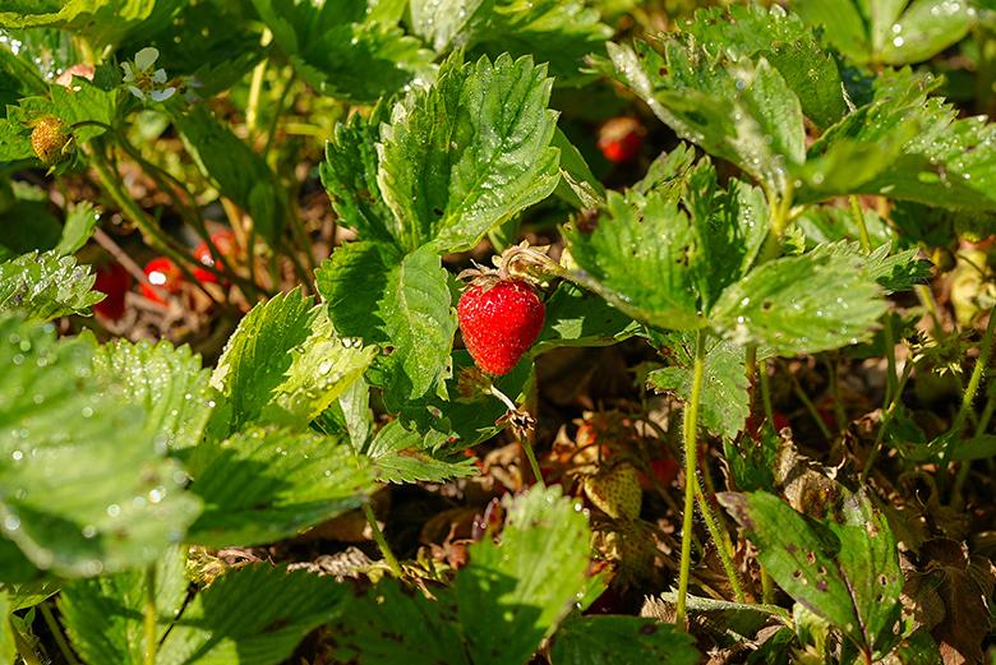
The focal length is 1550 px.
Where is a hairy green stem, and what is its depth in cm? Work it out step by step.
Location: (690, 472)
Edges: (679, 626), (700, 329)
Size in the image = √((700 - 679)² + (626 - 329)²) = 298 px
Physical size ≈ 7.5 cm
Depth = focal length · physical size / size in the image = 1550 · 7.5 / 298 = 39.0 cm
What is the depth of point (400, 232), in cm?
45.9
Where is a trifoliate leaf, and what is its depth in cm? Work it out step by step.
Location: (467, 152)
Edges: (399, 244), (539, 65)
Size in the image = √((539 - 399)² + (244 - 65)²) = 227 px
Physical size ≈ 6.6 cm
Depth = focal length · physical size / size in the image = 1550 · 6.6 / 227 = 45.1 cm
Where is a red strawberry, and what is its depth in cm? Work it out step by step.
Location: (499, 323)
Edges: (487, 372), (512, 280)
Size in the image = √((512 - 487)² + (372 - 280)²) = 95 px
Physical size ≈ 2.6 cm
Depth = focal length · physical size / size in the image = 1550 · 2.6 / 95 = 42.4 cm
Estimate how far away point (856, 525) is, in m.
0.412
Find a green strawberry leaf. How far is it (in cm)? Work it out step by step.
Location: (720, 105)
Edges: (611, 44), (805, 156)
Size in the image = √((805 - 611)² + (156 - 44)²) = 224 px
Physical size ≈ 5.5 cm
Depth = focal length · physical size / size in the image = 1550 · 5.5 / 224 = 38.1 cm
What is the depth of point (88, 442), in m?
0.321
